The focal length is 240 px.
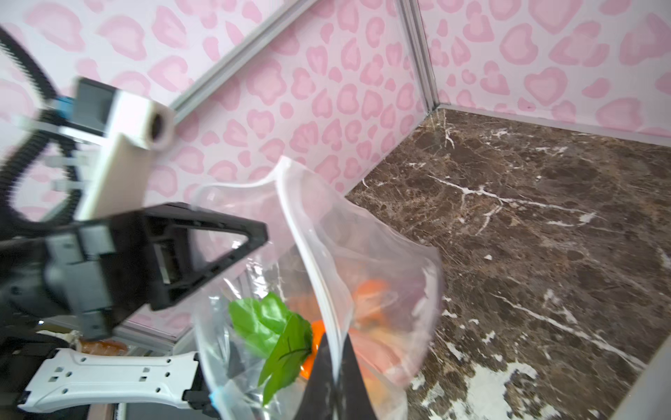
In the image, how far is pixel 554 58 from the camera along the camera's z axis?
42.5cm

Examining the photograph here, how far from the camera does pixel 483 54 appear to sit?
524 millimetres

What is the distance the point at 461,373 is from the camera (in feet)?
1.05

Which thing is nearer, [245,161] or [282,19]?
[282,19]

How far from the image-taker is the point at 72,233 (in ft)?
0.41

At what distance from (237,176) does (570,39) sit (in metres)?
0.69

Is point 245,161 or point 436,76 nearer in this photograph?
point 245,161

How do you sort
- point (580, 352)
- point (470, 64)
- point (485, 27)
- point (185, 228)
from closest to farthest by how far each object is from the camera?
point (185, 228) → point (580, 352) → point (485, 27) → point (470, 64)

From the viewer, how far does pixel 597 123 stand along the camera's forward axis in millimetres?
436

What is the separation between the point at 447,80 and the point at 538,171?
0.35m

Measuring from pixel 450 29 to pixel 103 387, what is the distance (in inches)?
34.62

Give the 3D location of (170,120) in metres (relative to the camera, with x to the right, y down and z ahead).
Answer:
(-0.119, -0.061, 0.171)

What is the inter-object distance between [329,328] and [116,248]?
0.14m

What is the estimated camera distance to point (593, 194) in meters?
0.36

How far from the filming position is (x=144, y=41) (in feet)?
1.36

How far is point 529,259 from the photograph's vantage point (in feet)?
1.17

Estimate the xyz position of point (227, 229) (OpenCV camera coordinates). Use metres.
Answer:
(-0.079, 0.013, 0.176)

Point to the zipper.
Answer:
(308, 251)
